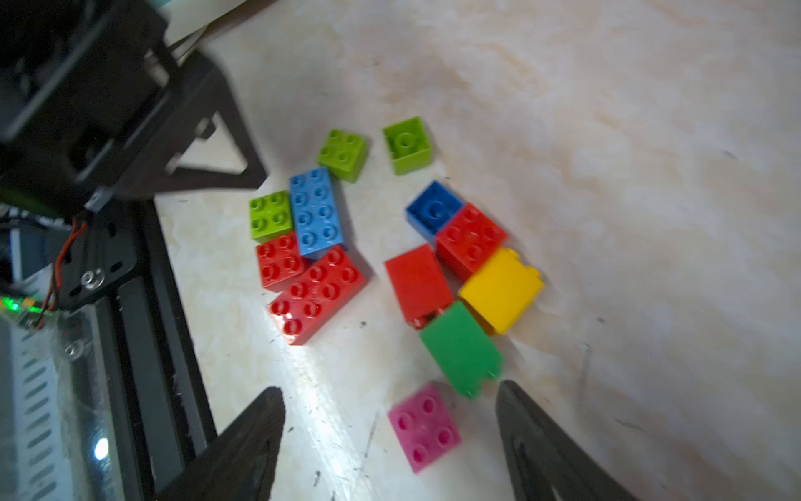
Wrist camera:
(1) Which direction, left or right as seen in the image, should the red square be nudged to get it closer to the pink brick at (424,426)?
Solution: right
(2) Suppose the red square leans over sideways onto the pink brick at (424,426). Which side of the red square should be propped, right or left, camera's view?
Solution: right
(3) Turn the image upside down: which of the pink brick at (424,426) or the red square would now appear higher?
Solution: the pink brick
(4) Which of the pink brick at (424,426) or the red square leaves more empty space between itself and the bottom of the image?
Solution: the red square
